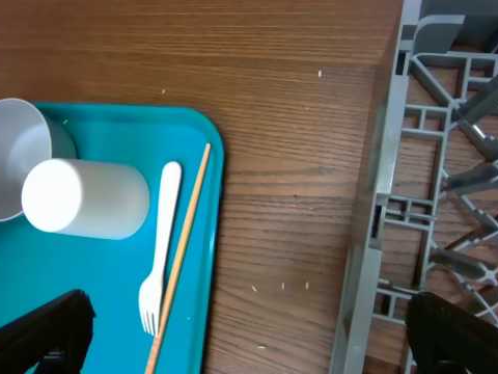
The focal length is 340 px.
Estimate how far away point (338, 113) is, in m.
0.289
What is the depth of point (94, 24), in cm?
36.7
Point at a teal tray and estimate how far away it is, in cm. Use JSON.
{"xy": [20, 265], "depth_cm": 35.8}
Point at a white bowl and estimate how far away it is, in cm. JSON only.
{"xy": [14, 139], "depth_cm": 36.3}
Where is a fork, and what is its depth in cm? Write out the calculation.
Position in the image: (151, 287)
Opposite edges: (145, 330), (170, 162)
Apparent size = sqrt((170 - 145)**2 + (330 - 162)**2) = 170 px
Physical size ~ 15.6 cm
Distance = focal length * physical size / apparent size = 340 * 15.6 / 170 = 31.2 cm
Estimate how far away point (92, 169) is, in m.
0.269
